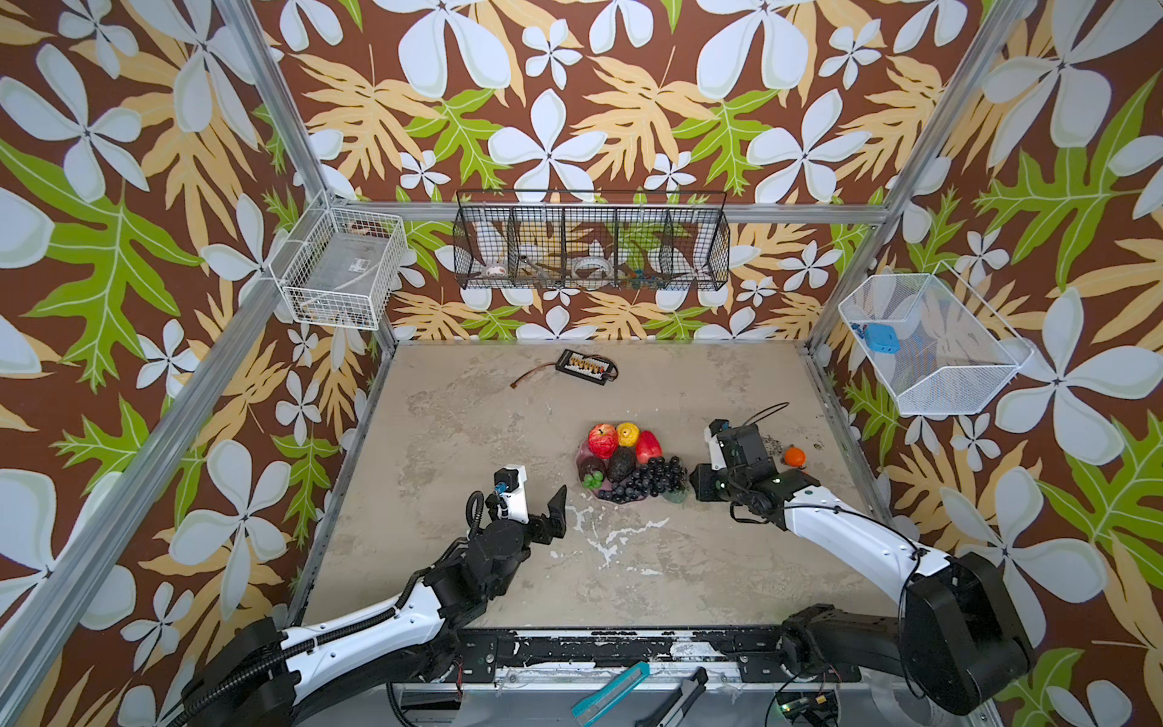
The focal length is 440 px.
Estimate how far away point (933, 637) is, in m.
0.423
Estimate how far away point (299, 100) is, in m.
0.794
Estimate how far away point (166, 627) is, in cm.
57.8
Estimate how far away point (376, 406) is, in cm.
111.1
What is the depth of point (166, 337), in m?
0.585
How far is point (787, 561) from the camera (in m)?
0.863
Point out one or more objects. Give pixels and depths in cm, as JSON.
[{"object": "pink polka dot plate", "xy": [593, 491], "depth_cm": 92.6}, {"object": "black grape bunch", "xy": [631, 489], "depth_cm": 90.5}, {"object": "red apple", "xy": [602, 440], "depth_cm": 94.3}, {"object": "black base rail", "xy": [471, 655], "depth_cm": 75.3}, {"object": "white wire basket", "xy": [339, 266], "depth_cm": 86.9}, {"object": "blue object in basket", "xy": [882, 337], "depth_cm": 87.3}]
